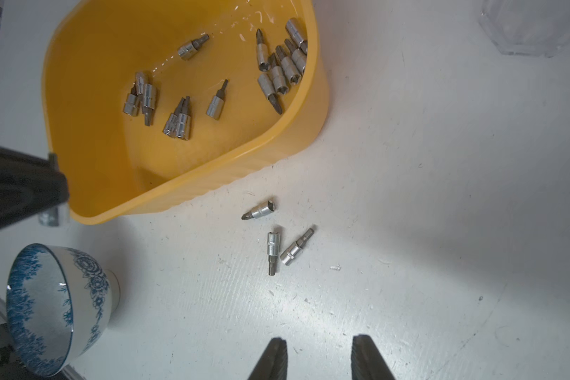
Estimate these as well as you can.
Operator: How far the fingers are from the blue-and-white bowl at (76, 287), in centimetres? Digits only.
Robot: 21.9
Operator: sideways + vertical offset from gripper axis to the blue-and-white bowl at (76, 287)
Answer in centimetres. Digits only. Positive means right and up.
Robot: (-19.2, -5.9)
